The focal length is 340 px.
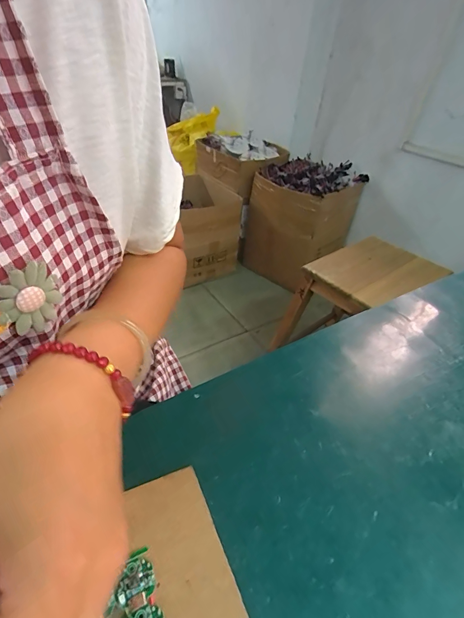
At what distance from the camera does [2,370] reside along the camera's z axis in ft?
0.695

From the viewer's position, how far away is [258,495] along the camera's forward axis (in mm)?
234

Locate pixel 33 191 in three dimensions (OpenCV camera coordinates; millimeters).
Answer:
(-104, -62, 176)

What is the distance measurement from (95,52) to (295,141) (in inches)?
67.33

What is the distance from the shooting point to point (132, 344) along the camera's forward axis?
0.217 metres

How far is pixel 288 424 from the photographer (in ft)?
0.920

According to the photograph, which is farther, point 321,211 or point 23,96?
point 321,211

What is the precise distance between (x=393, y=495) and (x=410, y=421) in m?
0.070

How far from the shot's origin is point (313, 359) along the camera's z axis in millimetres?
338

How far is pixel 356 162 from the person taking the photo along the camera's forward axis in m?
1.555

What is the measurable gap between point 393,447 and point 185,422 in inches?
6.67

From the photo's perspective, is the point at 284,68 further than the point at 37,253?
Yes

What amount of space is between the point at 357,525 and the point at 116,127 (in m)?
0.302

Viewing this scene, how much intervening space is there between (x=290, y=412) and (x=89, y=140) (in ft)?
0.814

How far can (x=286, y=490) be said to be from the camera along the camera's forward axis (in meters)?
0.241

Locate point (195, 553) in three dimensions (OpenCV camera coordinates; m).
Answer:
(-0.022, 0.146, 0.200)

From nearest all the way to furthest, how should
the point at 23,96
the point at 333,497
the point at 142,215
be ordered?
the point at 23,96 → the point at 333,497 → the point at 142,215

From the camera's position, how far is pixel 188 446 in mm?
253

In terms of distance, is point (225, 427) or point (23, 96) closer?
point (23, 96)

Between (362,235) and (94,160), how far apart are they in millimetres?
1571

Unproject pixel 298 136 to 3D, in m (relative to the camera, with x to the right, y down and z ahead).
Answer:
(0.333, -0.867, 1.693)

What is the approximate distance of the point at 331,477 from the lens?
9.93 inches

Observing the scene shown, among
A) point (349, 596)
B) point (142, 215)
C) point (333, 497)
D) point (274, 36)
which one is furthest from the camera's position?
point (274, 36)
